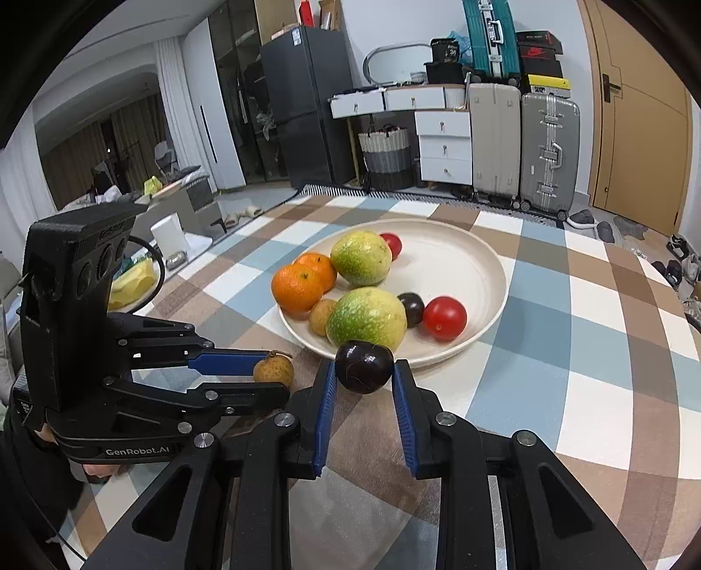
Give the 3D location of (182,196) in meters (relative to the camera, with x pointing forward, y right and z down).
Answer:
(1.025, -0.884, -0.526)

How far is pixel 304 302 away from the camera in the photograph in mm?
200

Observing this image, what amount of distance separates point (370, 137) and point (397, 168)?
0.926ft

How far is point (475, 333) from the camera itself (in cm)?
17.3

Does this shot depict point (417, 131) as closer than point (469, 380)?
No

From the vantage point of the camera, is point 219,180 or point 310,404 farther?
point 219,180

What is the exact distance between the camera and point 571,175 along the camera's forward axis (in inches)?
39.66

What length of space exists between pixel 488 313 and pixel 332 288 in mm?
140

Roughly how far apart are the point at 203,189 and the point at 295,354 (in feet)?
5.95

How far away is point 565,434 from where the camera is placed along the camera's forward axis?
0.383 ft

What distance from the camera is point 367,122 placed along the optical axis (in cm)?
185.5

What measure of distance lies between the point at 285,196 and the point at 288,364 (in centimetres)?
233.6

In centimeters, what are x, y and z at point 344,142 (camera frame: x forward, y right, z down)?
(183.6, -14.5, -126.2)

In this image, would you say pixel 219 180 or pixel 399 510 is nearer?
pixel 399 510

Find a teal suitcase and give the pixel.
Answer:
(486,39)

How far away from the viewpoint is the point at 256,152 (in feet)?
7.54

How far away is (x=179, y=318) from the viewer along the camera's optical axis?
26.7 centimetres

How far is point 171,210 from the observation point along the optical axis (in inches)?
39.08
